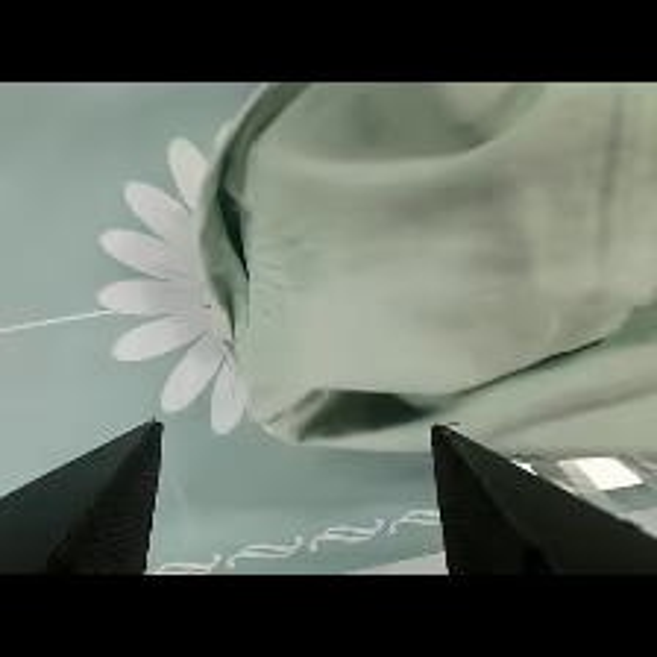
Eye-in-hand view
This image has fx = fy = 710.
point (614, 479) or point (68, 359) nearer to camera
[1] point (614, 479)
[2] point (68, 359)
[2]
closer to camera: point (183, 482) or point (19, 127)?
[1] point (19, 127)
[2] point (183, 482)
[1]
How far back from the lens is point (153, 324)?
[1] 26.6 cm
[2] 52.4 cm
[1]
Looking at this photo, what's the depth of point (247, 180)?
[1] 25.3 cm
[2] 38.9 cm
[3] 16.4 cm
[1]
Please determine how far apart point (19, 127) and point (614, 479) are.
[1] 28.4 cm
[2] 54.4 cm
[1]
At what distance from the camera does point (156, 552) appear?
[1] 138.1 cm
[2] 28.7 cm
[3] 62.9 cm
[2]
